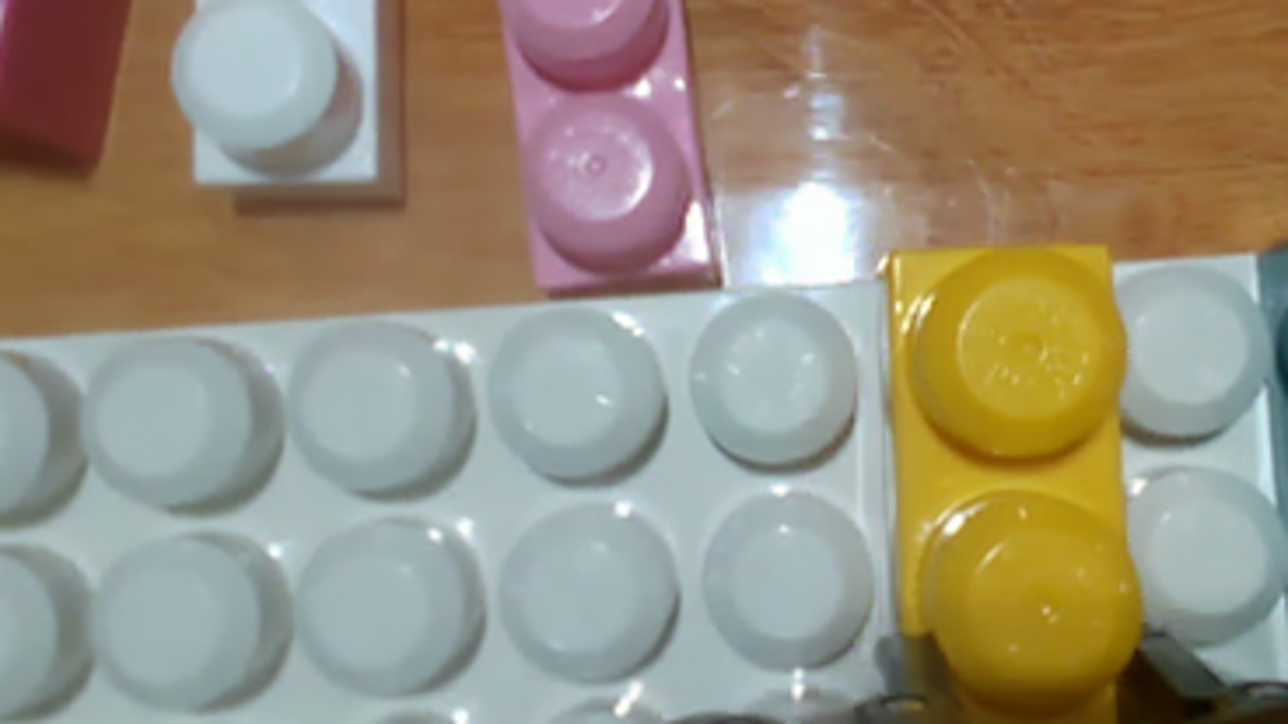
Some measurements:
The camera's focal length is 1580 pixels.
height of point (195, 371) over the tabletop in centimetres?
3.8 cm
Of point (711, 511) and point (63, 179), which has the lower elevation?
Point (63, 179)
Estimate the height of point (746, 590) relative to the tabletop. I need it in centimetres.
3.8 cm
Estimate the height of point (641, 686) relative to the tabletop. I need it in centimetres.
2.9 cm
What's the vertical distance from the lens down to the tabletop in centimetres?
28.3 cm
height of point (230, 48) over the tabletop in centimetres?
3.8 cm
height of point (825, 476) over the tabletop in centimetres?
2.8 cm
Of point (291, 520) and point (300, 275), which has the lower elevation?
Point (300, 275)
